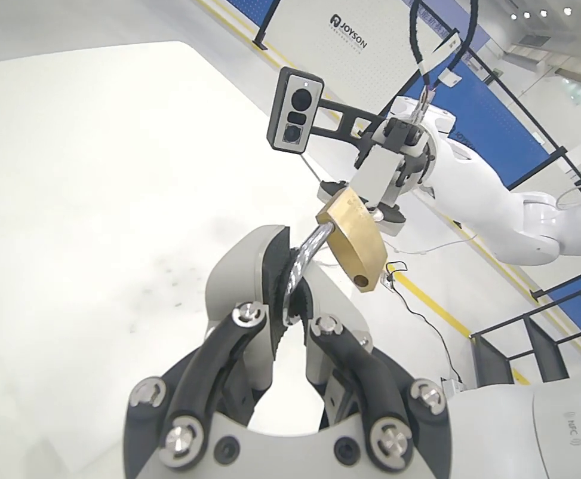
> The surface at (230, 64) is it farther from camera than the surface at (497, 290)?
no
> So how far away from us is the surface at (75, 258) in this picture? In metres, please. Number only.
0.27
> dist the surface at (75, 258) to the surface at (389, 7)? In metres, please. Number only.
2.95
